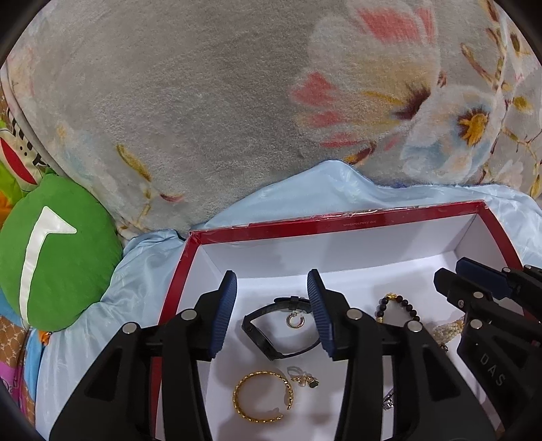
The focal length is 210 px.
Input: What's the range from the camera to the surface at <177, 258>? Give it in centimetres. Round it.
Output: ~27cm
Input: Is the surface at <445, 206> or is the surface at <388, 260> the farther one from the camera?
Output: the surface at <388, 260>
Input: Where in the image do you see the box, and how far from the camera (in centimetres)? If something is missing from the image, reply "none".
Output: <217, 237>, 20cm
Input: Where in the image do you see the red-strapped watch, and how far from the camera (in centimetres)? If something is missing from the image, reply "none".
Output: none
